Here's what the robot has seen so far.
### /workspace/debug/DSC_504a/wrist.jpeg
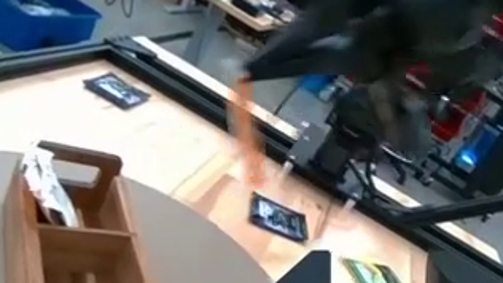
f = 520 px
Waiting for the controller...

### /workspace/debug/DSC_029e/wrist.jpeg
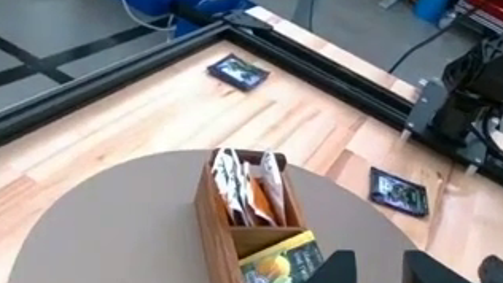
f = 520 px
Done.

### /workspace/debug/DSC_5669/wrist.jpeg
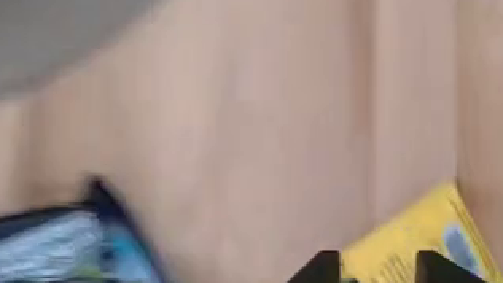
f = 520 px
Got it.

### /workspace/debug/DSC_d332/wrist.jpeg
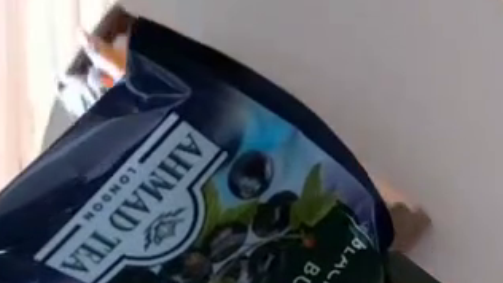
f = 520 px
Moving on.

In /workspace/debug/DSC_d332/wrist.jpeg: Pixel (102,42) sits 0.348m from the camera.
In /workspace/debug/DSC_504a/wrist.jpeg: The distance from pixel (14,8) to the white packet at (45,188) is 2.418m.
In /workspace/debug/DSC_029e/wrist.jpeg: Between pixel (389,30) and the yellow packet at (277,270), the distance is 3.527m.
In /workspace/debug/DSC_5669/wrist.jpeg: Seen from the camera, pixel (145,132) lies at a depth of 0.207m.
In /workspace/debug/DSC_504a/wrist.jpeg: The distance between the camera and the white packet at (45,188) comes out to 0.367m.
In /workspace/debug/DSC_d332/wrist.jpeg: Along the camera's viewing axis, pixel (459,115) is 0.301m out.
